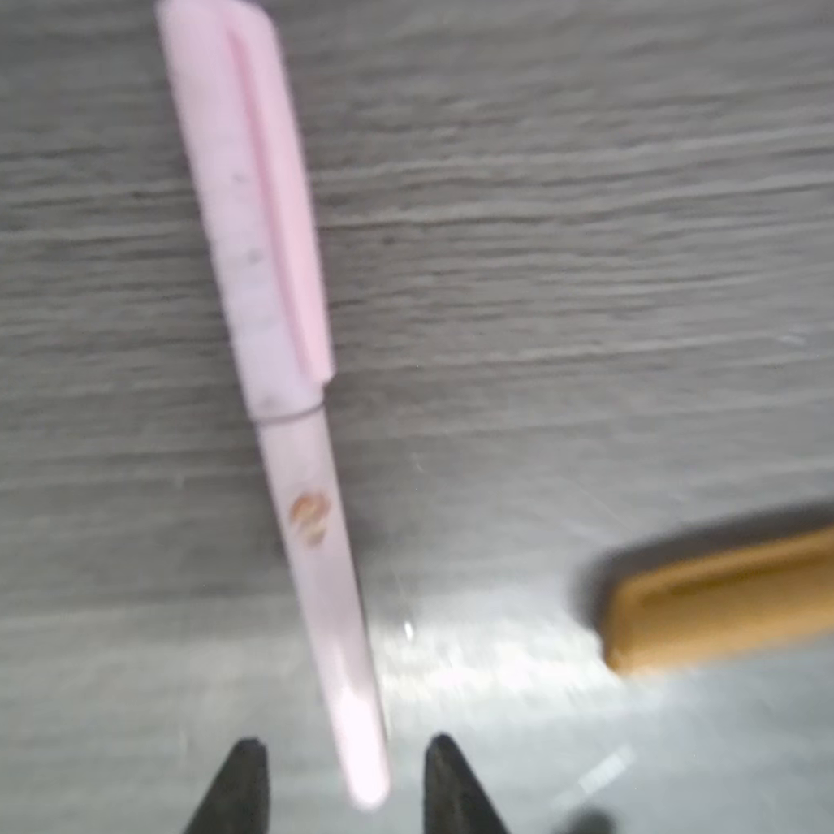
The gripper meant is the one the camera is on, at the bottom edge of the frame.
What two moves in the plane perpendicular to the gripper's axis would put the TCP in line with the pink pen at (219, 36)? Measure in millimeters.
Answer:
It's 16 mm to the left and 103 mm up in the gripper's frame.
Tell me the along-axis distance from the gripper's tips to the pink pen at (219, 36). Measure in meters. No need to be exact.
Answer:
0.03 m in the pointing direction.
